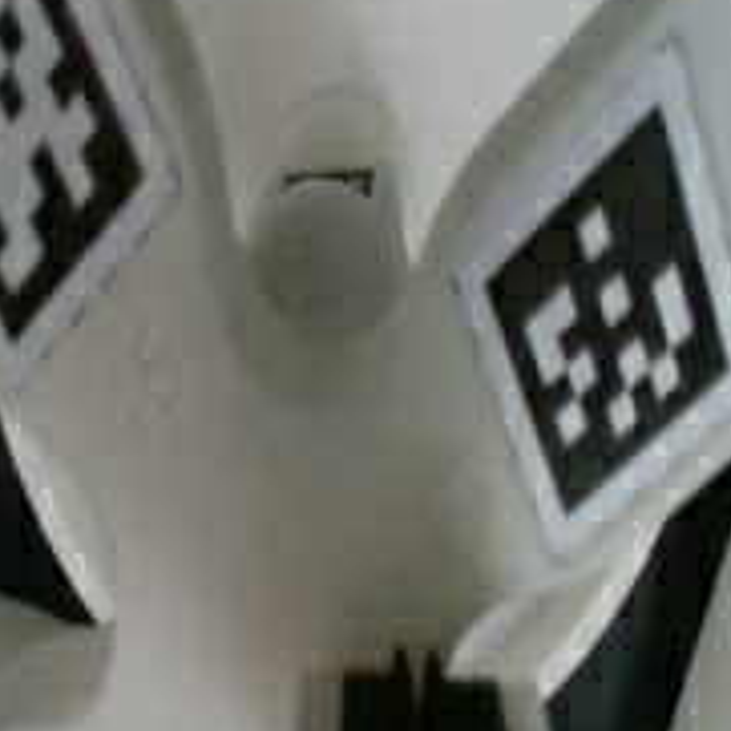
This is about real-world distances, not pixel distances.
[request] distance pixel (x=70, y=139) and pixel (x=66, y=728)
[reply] 4.4 cm
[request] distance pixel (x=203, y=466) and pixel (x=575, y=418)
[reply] 4.2 cm
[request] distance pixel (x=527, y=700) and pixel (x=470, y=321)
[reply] 2.4 cm
